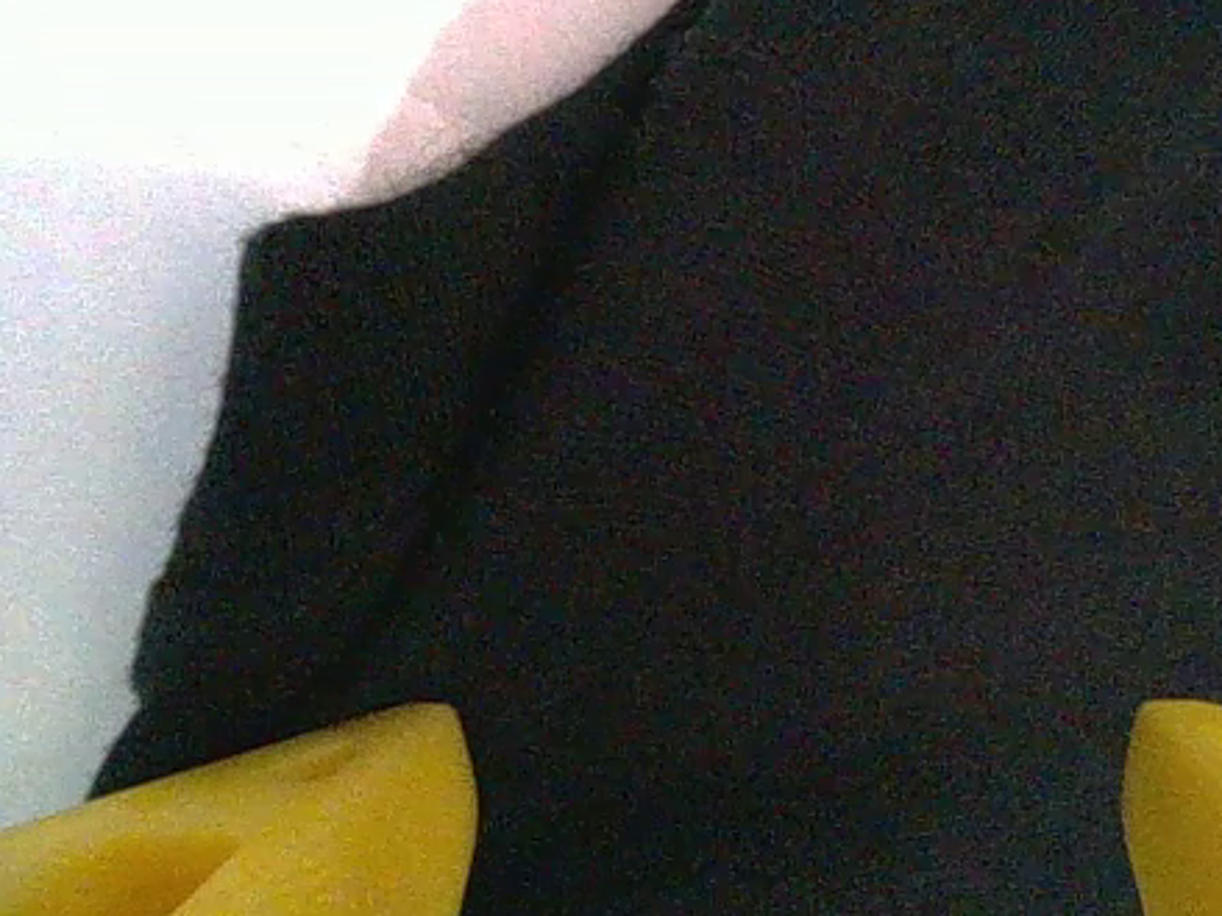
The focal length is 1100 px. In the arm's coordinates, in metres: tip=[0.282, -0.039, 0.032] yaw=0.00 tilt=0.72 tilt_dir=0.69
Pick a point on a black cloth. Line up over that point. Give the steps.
Black cloth: pixel (1092, 290)
Spot straight below the gripper: (642, 674)
Offset right in the image ≈ 0.064 m
Offset up in the image ≈ 0.042 m
Image right, in the arm's axes = (cos(yaw), sin(yaw)) = (cos(0.00), sin(0.00)) = (1.000, 0.000)
Image up, in the arm's axes = (-sin(yaw), cos(yaw)) = (0.000, 1.000)
Move = offset right × image right + offset up × image up = 0.064 × (1.000, 0.000) + 0.042 × (0.000, 1.000) = (0.064, 0.042) m
Goal = tip + move = (0.282, -0.039) + (0.064, 0.042) = (0.346, 0.003) m
Length of the move = √(0.064² + 0.042²) = 0.077 m
Lined up already (within 0.02 m)? 0.077 ≥ 0.02, so no
